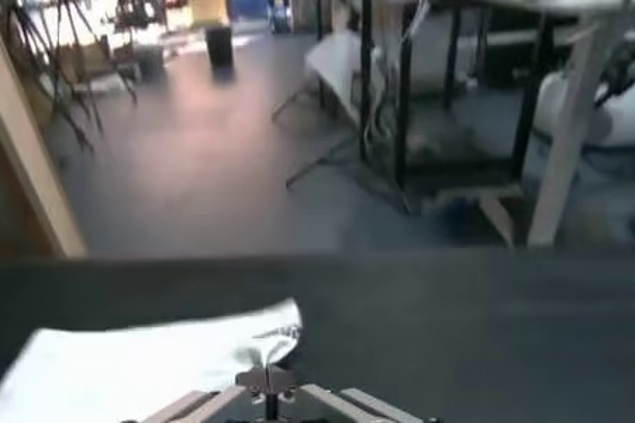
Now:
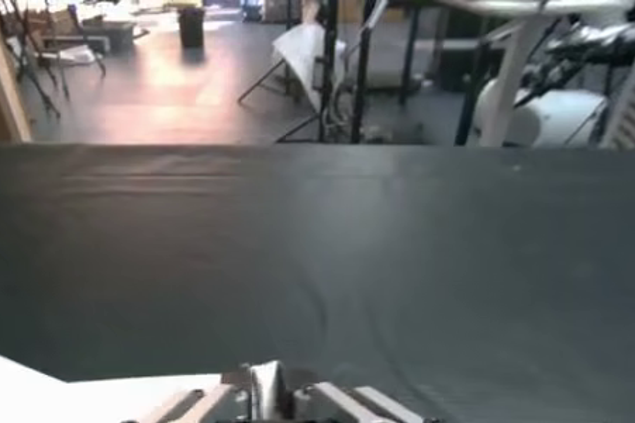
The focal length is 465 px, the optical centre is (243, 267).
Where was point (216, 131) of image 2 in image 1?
[249, 153]
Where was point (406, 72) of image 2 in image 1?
[449, 74]
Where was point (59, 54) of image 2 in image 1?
[92, 85]
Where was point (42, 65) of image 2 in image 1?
[76, 98]
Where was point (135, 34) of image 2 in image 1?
[165, 58]
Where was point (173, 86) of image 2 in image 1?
[205, 109]
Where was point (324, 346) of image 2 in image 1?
out of view
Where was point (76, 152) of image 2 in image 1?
[74, 278]
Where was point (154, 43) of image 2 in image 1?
[183, 65]
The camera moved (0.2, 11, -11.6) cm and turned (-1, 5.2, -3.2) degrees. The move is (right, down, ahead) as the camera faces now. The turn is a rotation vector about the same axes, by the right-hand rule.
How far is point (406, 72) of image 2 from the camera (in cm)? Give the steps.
In image 1: (449, 74)
Lens distortion: small
With the camera's turn undone = (449, 74) rotated by (1, -5.2, 3.2) degrees = (412, 82)
Parallax in y = 82 - 72 = 10 px
Pixels from centre = 82 - 267 = -185 px
Depth = (focal length × move down - pixels from centre × move ahead) / parallax = (465 × 11 - (-185) × (-11.6)) / 10 = (5115 - 2146) / 10 = 2969 / 10 = 296.9 cm
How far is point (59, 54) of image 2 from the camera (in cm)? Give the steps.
In image 1: (92, 85)
Lens distortion: small
With the camera's turn undone = (92, 85) rotated by (1, -5.2, 3.2) degrees = (54, 60)
Parallax in y = 60 - 54 = 6 px, too small to triangulate
Depth ≈ 433.0 cm
